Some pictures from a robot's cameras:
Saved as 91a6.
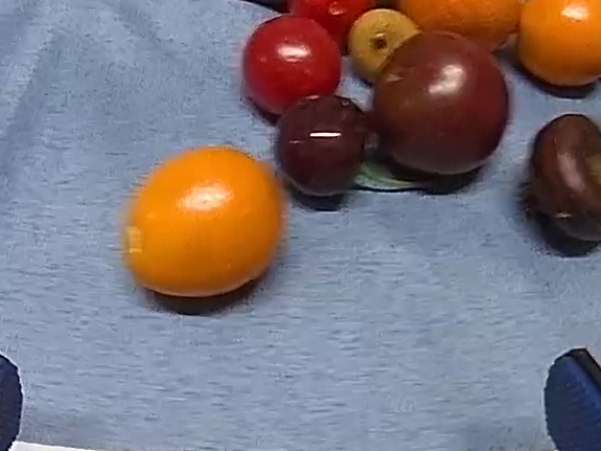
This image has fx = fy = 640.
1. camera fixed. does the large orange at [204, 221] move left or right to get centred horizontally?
Right.
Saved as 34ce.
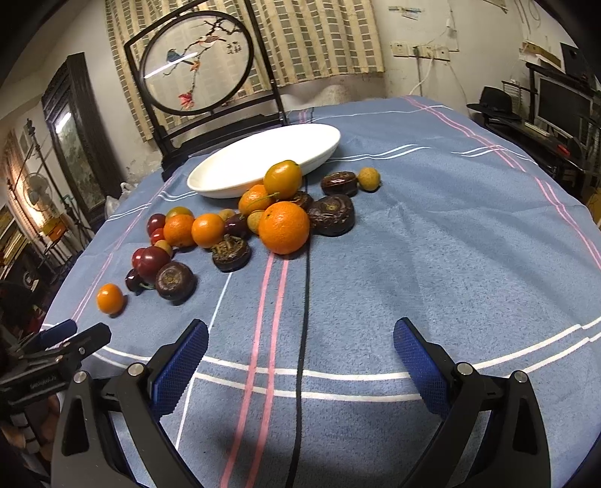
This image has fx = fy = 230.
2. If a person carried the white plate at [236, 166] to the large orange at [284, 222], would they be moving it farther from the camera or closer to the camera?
Closer.
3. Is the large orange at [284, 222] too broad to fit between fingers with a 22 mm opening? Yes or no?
Yes.
